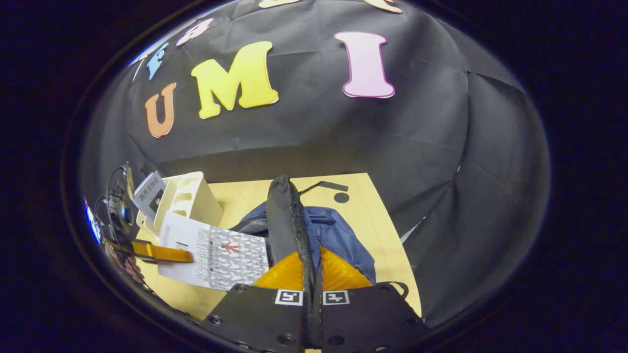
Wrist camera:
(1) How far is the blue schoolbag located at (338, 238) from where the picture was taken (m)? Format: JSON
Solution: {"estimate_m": 0.408}
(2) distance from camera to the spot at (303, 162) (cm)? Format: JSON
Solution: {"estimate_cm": 64.8}
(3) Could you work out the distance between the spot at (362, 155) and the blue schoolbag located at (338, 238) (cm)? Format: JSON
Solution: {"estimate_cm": 39.0}
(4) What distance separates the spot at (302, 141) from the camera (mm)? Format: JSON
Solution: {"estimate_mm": 575}
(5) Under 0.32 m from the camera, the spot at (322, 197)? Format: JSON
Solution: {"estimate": false}
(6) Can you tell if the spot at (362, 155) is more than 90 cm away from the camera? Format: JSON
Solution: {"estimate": false}
